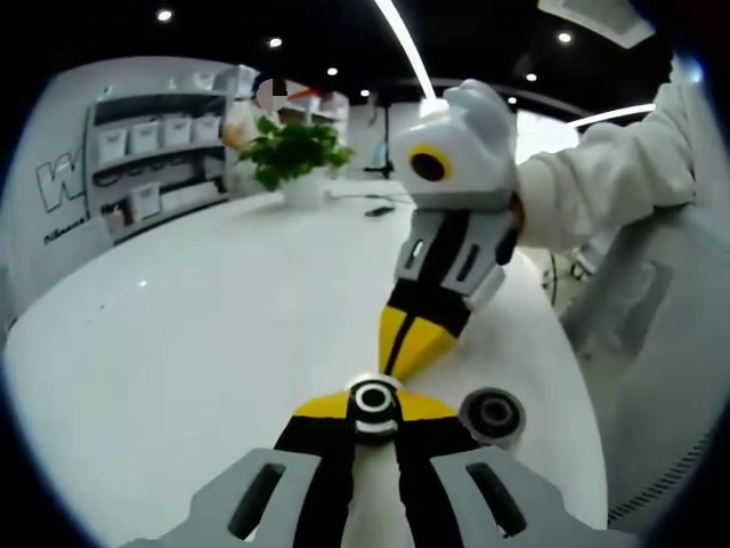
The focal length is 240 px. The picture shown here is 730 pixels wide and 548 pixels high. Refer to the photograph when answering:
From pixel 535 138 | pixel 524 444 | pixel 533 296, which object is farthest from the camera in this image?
pixel 535 138

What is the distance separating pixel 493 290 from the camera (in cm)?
13.0

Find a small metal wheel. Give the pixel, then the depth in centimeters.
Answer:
[374,401], 12.1 centimeters

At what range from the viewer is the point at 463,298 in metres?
0.131

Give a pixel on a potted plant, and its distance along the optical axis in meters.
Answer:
[292, 153], 0.603 meters

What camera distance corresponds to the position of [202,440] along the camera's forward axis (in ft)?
0.320

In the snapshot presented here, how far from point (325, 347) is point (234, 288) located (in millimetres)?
160

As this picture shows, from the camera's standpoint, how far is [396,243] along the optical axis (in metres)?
0.408

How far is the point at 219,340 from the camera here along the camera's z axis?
18.1 cm

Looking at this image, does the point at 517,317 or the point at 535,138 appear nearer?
the point at 517,317

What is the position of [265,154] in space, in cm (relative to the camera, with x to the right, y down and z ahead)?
(-30.9, -36.9, 59.6)

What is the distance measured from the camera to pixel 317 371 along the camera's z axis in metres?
0.162

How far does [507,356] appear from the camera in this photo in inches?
6.69

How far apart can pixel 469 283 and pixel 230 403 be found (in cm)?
17.0

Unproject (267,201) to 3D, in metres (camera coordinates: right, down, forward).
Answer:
(-0.431, -0.331, 0.914)

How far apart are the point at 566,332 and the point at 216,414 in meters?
0.337

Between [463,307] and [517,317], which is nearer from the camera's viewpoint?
[463,307]

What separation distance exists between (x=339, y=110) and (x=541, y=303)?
4.797 m

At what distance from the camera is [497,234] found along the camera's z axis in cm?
13.3
